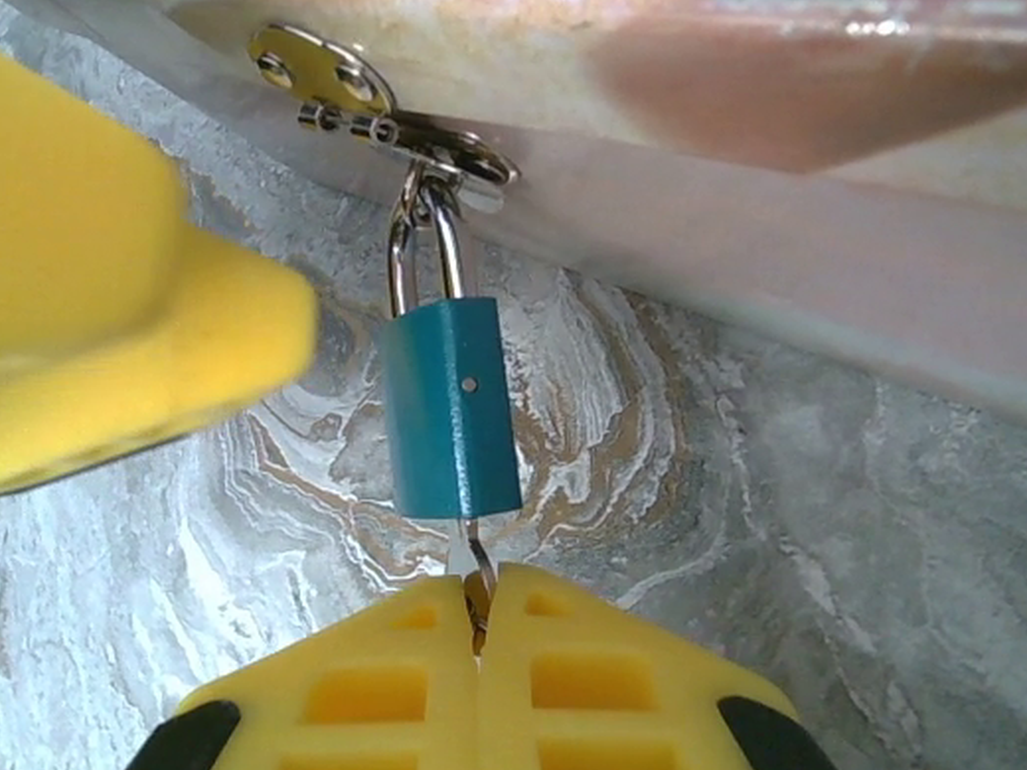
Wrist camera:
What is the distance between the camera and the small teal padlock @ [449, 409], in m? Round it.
approximately 0.08 m
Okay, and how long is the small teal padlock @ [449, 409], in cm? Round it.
approximately 4 cm
